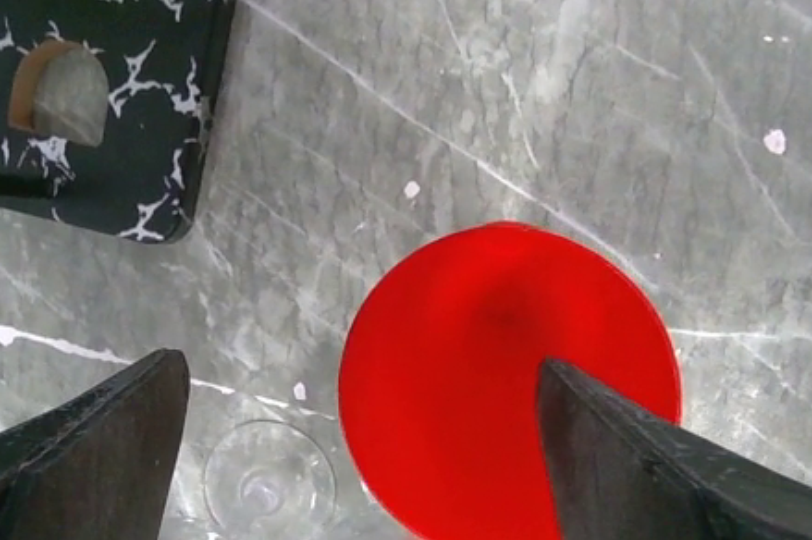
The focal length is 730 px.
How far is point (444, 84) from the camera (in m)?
0.332
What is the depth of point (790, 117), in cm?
31.0
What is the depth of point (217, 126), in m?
0.350
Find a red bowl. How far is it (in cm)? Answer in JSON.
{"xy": [452, 337], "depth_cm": 18.2}
